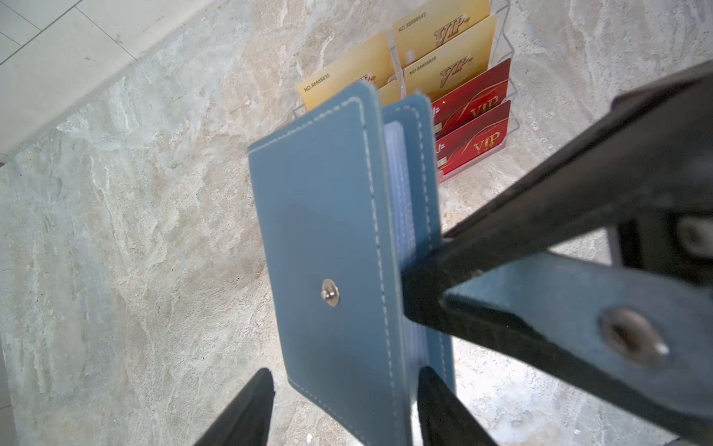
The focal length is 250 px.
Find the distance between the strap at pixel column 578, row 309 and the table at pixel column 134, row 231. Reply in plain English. Just about 47.9 cm.
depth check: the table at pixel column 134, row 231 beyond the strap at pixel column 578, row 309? yep
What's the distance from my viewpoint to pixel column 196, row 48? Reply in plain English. Approximately 39.1 cm.
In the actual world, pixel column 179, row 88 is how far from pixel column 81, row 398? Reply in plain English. Looks like 44.7 cm.
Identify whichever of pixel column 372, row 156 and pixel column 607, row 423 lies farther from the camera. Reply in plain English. Looks like pixel column 607, row 423.
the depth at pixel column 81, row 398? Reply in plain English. 35.0 cm, roughly.
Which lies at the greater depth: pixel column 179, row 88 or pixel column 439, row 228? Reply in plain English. Probably pixel column 179, row 88.
